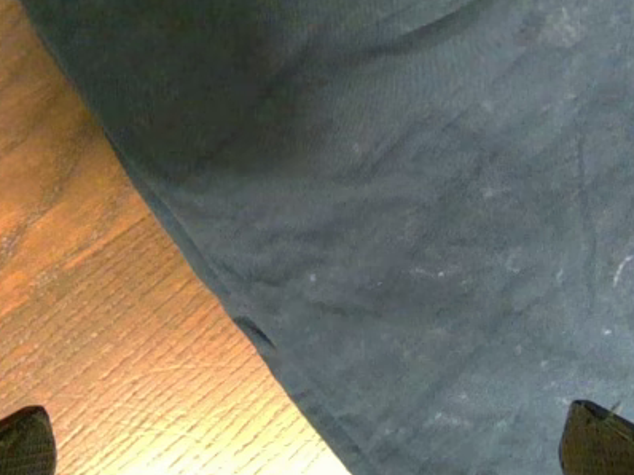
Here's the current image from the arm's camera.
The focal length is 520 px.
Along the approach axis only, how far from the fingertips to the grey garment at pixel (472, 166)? 5.3 inches.
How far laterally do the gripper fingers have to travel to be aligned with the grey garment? Right by 2.7 inches.
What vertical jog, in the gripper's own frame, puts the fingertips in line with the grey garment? Up by 0.7 inches.
